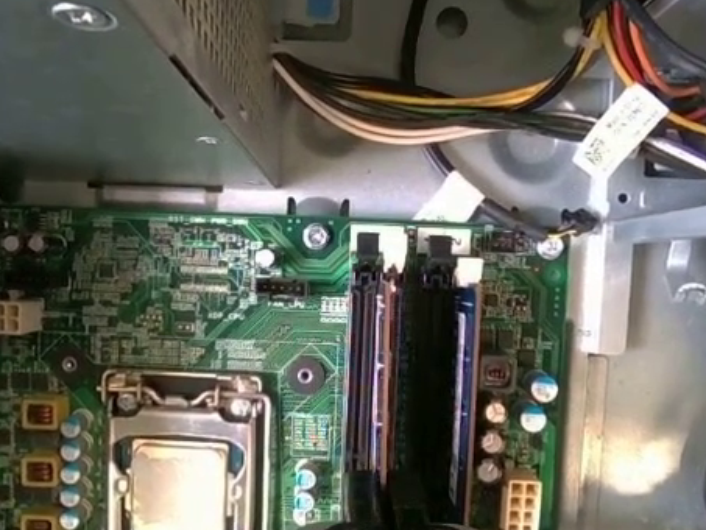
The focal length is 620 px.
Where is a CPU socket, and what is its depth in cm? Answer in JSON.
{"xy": [190, 434], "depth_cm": 19.0}
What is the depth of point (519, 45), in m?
0.20
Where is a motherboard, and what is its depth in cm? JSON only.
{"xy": [78, 395], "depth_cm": 19.5}
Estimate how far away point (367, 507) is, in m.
0.14
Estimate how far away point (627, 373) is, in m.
0.21
